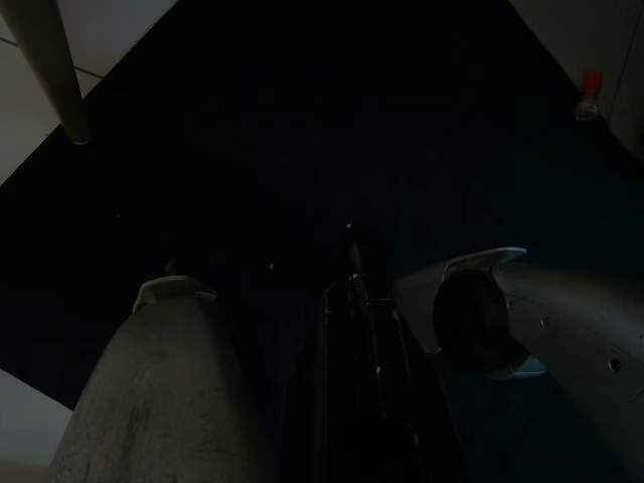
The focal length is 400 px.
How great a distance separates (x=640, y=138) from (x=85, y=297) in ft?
3.42

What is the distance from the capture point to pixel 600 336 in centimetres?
21.1

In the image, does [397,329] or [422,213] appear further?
[422,213]

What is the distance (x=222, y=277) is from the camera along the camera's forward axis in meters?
0.61

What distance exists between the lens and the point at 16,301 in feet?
1.82

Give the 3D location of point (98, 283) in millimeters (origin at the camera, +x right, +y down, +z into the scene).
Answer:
(-330, 54, 578)

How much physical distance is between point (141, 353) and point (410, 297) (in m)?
0.28

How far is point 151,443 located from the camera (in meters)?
0.11

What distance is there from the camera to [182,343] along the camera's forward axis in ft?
0.54

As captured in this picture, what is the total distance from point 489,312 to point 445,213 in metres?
0.43

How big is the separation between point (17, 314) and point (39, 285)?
5.0 cm

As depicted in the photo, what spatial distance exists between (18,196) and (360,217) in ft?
1.64

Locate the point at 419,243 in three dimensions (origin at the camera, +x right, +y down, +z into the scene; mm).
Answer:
(164, -5, 685)

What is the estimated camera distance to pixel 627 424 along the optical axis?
19.2 cm

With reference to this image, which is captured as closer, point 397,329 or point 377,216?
point 397,329

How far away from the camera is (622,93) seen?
2.501 ft

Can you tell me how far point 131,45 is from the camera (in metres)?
0.57

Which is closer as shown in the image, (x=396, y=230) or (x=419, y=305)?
(x=419, y=305)

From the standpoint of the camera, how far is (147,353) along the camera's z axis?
6.11 inches

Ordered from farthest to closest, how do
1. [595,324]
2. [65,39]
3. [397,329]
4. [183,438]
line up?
[65,39], [595,324], [183,438], [397,329]

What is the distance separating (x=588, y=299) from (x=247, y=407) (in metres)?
0.20

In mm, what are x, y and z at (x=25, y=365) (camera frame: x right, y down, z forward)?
(-427, 171, 564)

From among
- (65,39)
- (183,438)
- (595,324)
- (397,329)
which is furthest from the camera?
(65,39)
